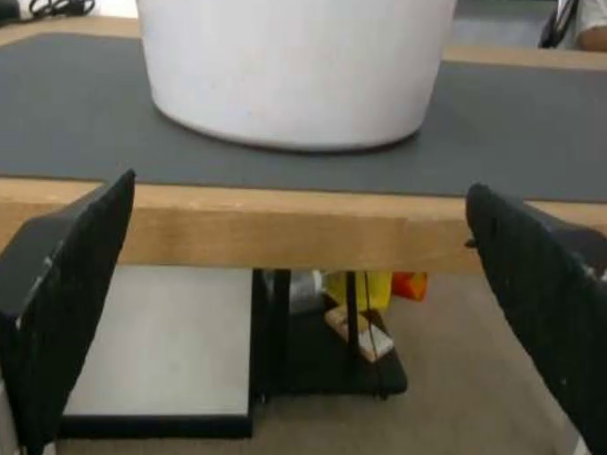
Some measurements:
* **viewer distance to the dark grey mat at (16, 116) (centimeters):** 25.9
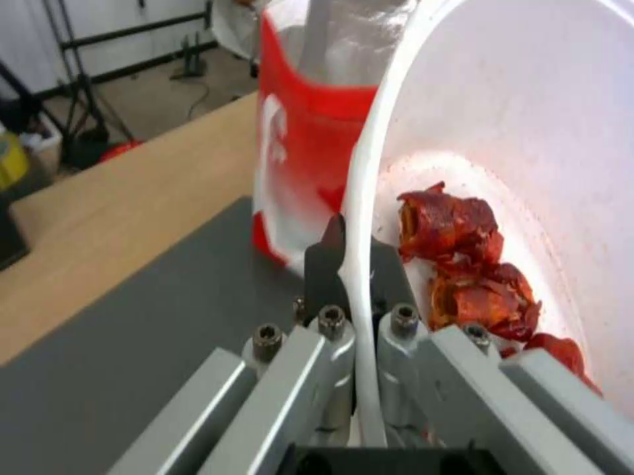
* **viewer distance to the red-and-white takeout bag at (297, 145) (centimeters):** 31.4
